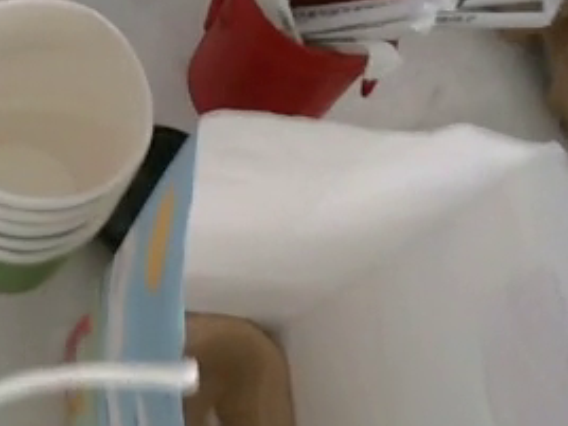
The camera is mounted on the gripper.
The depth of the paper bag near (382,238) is 318 millimeters.
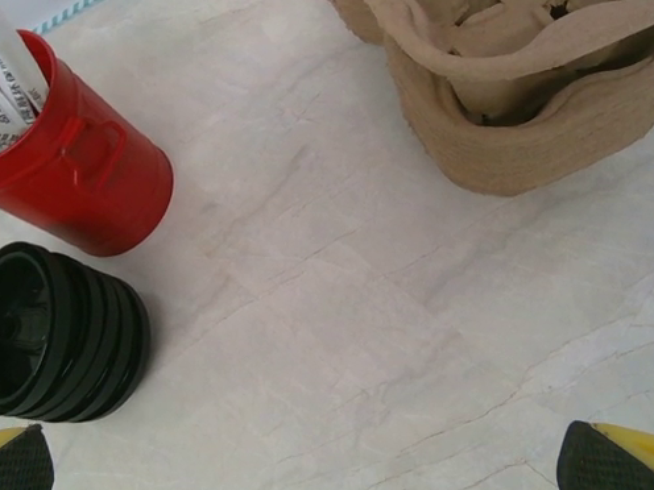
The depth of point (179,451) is 283 millimeters.
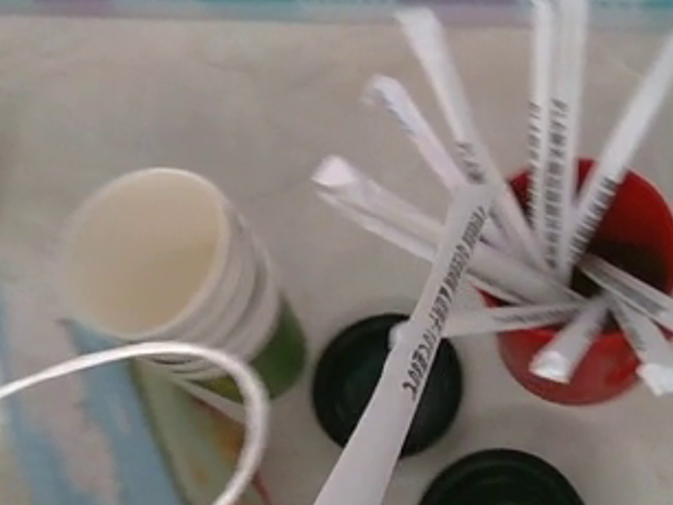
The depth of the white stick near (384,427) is 126 millimeters.
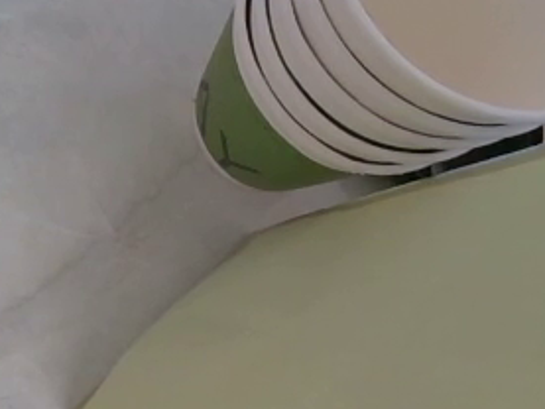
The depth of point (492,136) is 189 millimeters.
